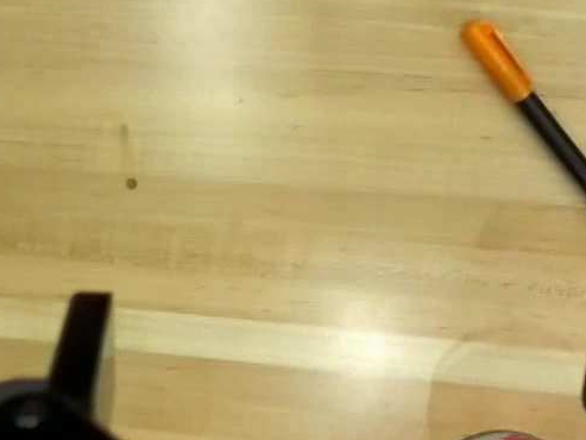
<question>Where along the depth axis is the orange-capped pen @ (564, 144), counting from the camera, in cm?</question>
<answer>41.7 centimetres</answer>
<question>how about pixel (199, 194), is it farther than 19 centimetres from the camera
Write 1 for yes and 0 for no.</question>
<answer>1</answer>
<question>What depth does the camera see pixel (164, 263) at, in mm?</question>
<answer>459 millimetres</answer>
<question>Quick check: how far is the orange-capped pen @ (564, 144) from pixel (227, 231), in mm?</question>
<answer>166 millimetres</answer>
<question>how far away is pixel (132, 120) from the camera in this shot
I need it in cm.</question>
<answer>43.0 centimetres</answer>
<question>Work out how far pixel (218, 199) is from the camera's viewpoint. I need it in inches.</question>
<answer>17.5 inches</answer>
